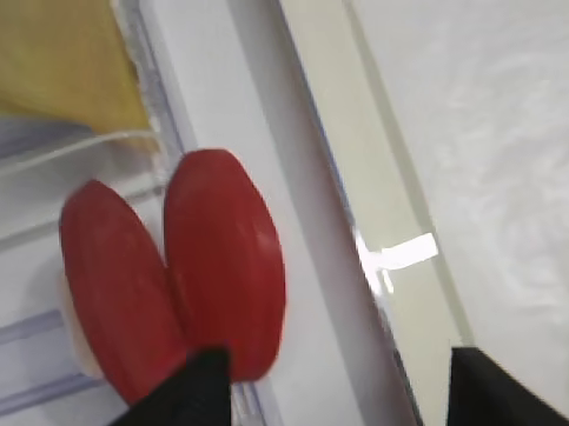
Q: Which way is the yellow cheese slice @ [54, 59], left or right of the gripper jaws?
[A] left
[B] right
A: [A] left
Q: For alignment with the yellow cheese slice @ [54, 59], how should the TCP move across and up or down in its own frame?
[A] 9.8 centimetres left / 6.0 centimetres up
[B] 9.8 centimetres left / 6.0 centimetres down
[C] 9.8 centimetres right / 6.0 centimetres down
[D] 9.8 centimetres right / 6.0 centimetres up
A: [A] 9.8 centimetres left / 6.0 centimetres up
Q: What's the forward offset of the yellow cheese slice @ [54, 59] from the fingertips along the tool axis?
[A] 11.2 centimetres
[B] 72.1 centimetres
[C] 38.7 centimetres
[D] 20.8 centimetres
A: [A] 11.2 centimetres
